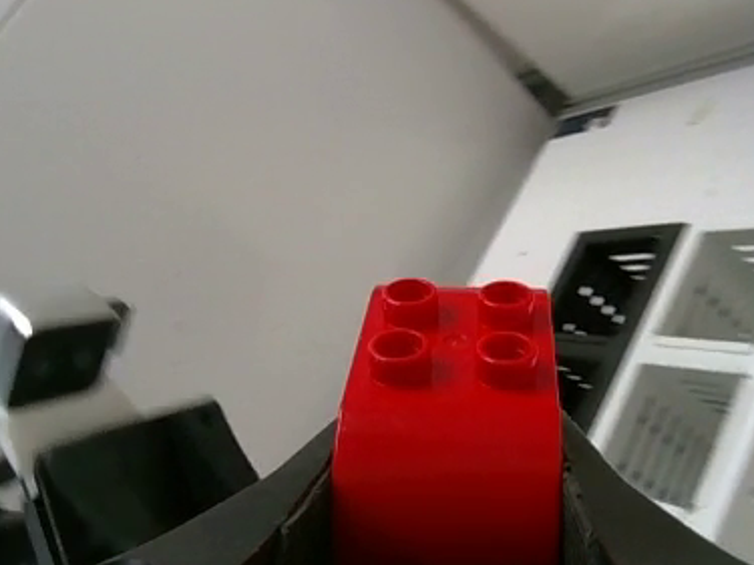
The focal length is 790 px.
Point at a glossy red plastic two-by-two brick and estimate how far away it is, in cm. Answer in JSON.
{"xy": [447, 445], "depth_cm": 11.0}
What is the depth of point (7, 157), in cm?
75.2
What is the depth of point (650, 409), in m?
0.462
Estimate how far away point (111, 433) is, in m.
0.308
